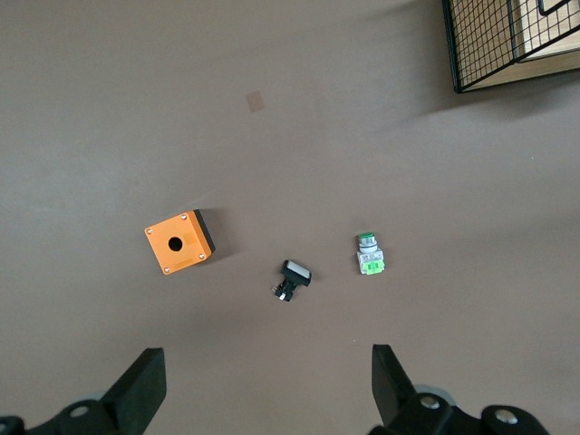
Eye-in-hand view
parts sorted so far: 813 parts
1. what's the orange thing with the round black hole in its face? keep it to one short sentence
it's a small box-shaped housing with screws at its corners.
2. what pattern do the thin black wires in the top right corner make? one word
grid
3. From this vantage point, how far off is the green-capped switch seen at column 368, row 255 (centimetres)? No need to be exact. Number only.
56
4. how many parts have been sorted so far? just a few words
813 parts
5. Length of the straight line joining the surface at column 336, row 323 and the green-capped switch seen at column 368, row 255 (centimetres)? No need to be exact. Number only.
14
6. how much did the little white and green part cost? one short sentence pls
i can't tell its price from the photo.
